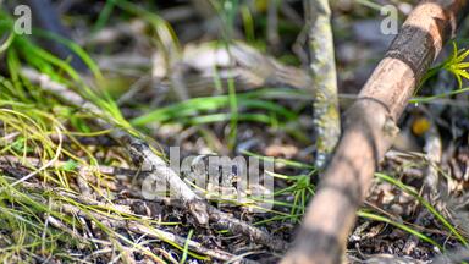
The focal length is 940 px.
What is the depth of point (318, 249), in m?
0.580
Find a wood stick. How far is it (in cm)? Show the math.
Location: (159, 166)
Edge pixels: (22, 69), (283, 249)
Size in the image = sqrt((283 - 22)^2 + (249 - 69)^2) = 317 px
Physical size ≈ 25.0 cm
Depth = focal length * physical size / size in the image = 940 * 25.0 / 317 = 74.1 cm
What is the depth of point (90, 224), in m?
0.718
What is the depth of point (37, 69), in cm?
93.5
